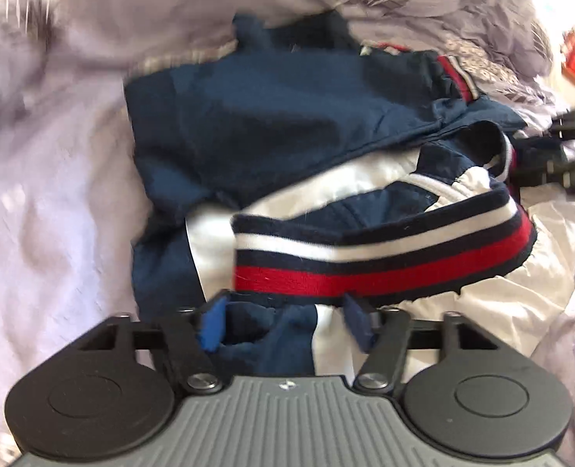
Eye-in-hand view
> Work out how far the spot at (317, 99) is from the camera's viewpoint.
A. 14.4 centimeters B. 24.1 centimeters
B
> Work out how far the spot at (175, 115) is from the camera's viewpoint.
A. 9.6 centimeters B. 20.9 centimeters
B
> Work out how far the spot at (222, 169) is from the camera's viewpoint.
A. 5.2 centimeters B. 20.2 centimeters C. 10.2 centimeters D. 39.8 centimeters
B
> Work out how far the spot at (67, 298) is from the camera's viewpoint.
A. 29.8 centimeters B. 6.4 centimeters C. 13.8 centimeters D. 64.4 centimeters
C
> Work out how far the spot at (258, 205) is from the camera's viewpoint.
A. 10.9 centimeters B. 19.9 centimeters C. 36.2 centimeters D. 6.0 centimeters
B
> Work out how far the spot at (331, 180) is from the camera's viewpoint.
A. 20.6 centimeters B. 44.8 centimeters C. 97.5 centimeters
A
